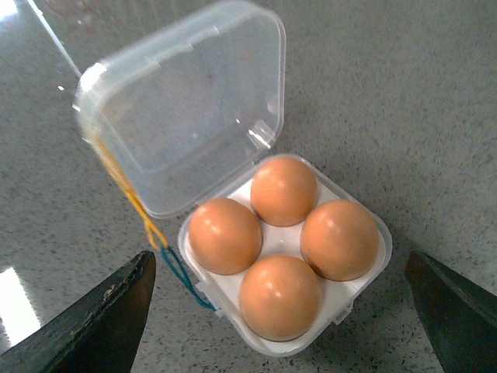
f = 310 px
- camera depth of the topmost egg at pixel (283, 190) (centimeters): 17.4
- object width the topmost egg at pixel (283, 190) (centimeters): 3.9
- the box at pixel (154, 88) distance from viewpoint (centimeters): 15.0
